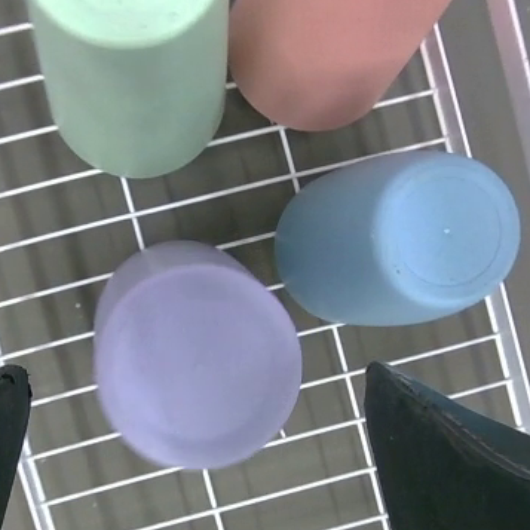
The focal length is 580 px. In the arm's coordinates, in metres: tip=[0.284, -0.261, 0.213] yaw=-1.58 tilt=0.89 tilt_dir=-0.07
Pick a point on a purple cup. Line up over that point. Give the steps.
Purple cup: at (198, 351)
Spot straight below the gripper: (186, 365)
Gap right in the picture ≈ 0.004 m
Gap up in the picture ≈ 0.004 m
Picture right, in the arm's axes = (cos(yaw), sin(yaw)) = (cos(-1.58), sin(-1.58)) = (-0.009, -1.000)
Picture up, in the arm's axes = (-sin(yaw), cos(yaw)) = (1.000, -0.009)
Move = gap right × picture right + gap up × picture up = 0.004 × (-0.009, -1.000) + 0.004 × (1.000, -0.009) = (0.004, -0.004) m
Target = tip + move = (0.284, -0.261) + (0.004, -0.004) = (0.288, -0.265) m
Distance to move = √(0.004² + (-0.004)²) = 0.006 m
Already lined up (within 0.02 m)? 0.006 < 0.02, so yes
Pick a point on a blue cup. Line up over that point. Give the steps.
Blue cup: at (398, 239)
Spot straight below the gripper: (186, 365)
Gap right in the picture ≈ 0.070 m
Gap up in the picture ≈ 0.041 m
Picture right, in the arm's axes = (cos(yaw), sin(yaw)) = (cos(-1.58), sin(-1.58)) = (-0.009, -1.000)
Picture up, in the arm's axes = (-sin(yaw), cos(yaw)) = (1.000, -0.009)
Move = gap right × picture right + gap up × picture up = 0.070 × (-0.009, -1.000) + 0.041 × (1.000, -0.009) = (0.040, -0.070) m
Target = tip + move = (0.284, -0.261) + (0.040, -0.070) = (0.324, -0.331) m
Distance to move = √(0.040² + (-0.070)²) = 0.081 m
Already lined up (within 0.02 m)? 0.081 ≥ 0.02, so no
